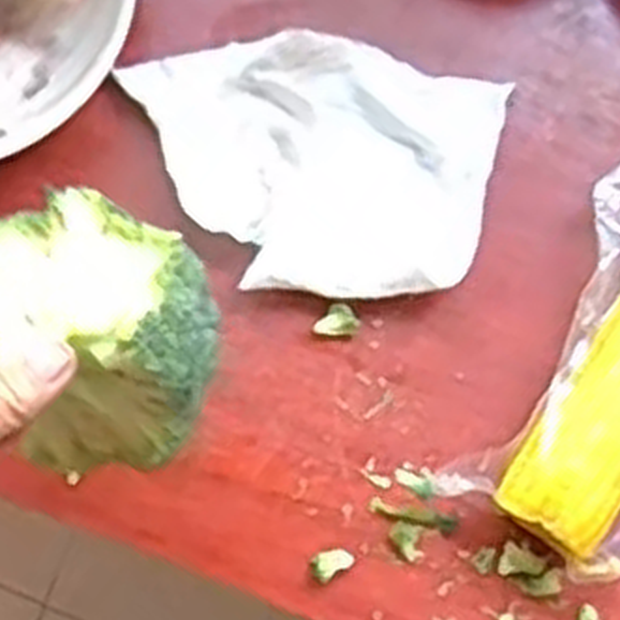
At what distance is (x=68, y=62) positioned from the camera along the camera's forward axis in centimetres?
60.5

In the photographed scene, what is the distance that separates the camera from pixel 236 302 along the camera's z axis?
1.986 ft

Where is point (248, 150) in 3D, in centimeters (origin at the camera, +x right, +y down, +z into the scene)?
(-2.9, -7.5, 61.5)

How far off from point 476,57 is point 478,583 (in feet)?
0.81

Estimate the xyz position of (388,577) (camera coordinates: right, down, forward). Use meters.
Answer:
(0.035, 0.118, 0.588)

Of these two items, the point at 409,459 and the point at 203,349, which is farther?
the point at 409,459

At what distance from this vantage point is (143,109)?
60.7 cm

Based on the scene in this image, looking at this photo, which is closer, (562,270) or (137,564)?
(562,270)

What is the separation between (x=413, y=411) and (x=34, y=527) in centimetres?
73.6

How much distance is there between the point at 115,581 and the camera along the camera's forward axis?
49.69 inches

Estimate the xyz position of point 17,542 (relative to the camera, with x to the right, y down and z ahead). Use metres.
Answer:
(-0.279, 0.221, 1.250)

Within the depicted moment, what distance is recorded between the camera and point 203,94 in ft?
2.03

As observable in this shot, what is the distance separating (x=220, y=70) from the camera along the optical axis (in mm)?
620

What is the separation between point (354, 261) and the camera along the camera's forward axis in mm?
600

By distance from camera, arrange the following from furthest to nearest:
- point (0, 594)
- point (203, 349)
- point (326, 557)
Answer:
1. point (0, 594)
2. point (326, 557)
3. point (203, 349)

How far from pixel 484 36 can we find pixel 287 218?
0.14 meters

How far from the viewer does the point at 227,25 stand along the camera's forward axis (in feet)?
2.09

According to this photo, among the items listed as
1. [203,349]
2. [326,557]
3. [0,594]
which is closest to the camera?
[203,349]

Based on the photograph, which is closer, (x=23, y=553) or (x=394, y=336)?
(x=394, y=336)

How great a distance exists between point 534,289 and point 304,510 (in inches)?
5.99

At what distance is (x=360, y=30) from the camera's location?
63.5 cm

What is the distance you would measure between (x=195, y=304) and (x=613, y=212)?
0.23 meters

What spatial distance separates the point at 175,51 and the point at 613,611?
1.084 ft
